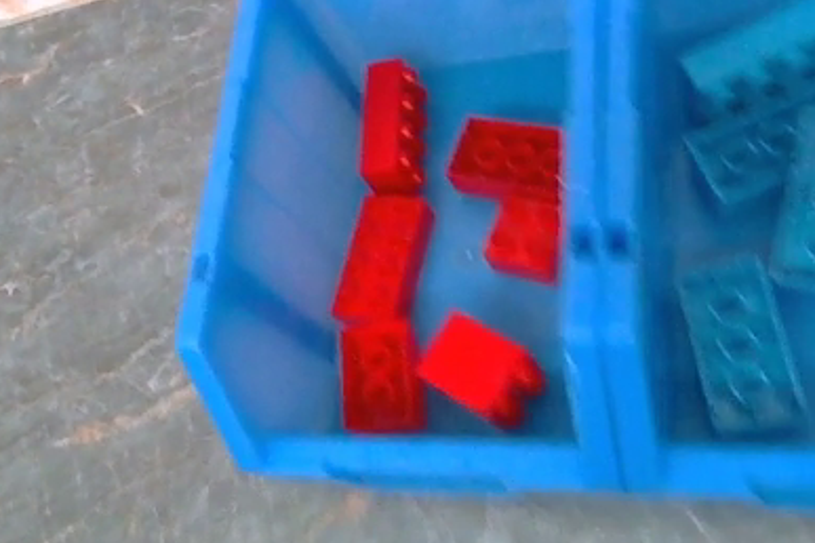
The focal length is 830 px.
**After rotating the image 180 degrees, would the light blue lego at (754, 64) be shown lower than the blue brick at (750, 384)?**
yes

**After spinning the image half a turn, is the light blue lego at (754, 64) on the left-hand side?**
yes

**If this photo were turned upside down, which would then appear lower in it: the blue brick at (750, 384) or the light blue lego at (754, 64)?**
the light blue lego

